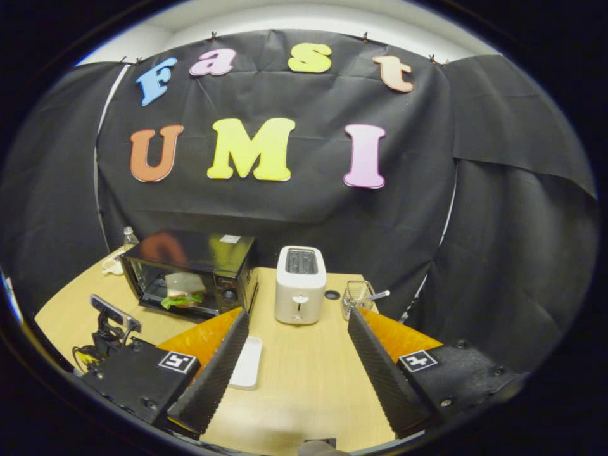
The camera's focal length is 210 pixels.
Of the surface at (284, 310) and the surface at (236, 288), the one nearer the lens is the surface at (236, 288).
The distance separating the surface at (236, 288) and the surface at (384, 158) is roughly 74.4 cm.
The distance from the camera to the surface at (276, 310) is 49.2 cm.
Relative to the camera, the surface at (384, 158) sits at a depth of 74.0 cm.
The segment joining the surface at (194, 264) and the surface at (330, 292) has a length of 45.6 cm.
